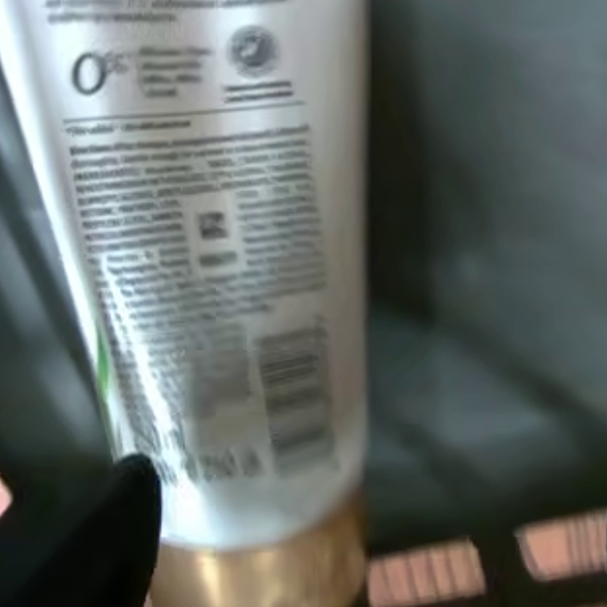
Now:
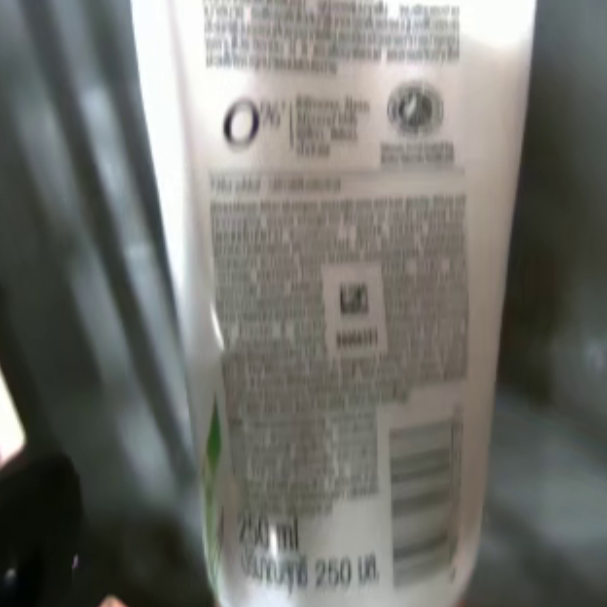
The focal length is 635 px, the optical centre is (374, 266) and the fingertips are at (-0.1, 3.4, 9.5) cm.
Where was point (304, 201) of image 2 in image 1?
[156, 140]
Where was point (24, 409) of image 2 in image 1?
out of view
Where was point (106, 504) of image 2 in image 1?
[38, 448]
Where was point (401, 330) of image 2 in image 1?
[258, 250]
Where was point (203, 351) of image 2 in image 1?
[82, 283]
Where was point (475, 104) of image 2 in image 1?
[309, 41]
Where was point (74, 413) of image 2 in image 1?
out of view
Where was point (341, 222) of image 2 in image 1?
[193, 157]
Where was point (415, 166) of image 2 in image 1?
[258, 102]
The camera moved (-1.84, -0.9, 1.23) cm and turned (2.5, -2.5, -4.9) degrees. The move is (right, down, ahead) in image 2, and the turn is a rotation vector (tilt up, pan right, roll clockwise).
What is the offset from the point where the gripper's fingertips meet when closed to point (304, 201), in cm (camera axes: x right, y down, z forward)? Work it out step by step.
Match in image 1: (156, 140)
Lens distortion: small
With the camera's turn undone = (156, 140) rotated by (-2.5, 2.5, 4.9) degrees = (198, 153)
Disparity in x = 198 − 304 = -106 px
Pixels from centre = 198 − 374 = -176 px
Depth = (focal length × move right − pixels from centre × move ahead) / disparity = (635 × (-1.84) − (-176) × 1.23) / (-106) = (-1168.4 − (-216.48)) / (-106) = -951.92 / (-106) = 9.0 cm
Right of the camera = (x − centre x) × depth / focal length = (304 − 374) × 9.0 / 635 = -1.0 cm
Down from the camera = (y − centre y) × depth / focal length = (201 − 266) × 9.0 / 635 = -0.9 cm
Offset = (right, down, depth) − fingertips = (-1.0, -0.9, 9.0) − (-0.1, 3.4, 9.5) = (-0.9, -4.3, -0.5) cm
Between the fingers? no
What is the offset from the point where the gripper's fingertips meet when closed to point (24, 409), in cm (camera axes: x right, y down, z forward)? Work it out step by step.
Match in image 1: out of view, so can't triangulate
Depth ≈ 12.5 cm
Right of the camera = (x − centre x) × depth / focal length = (24 − 374) × 12.5 / 635 = -6.9 cm
Down from the camera = (y − centre y) × depth / focal length = (409 − 266) × 12.5 / 635 = 2.8 cm
Offset = (right, down, depth) − fingertips = (-6.9, 2.8, 12.5) − (-0.1, 3.4, 9.5) = (-6.8, -0.6, 3.0) cm
Between the fingers? no
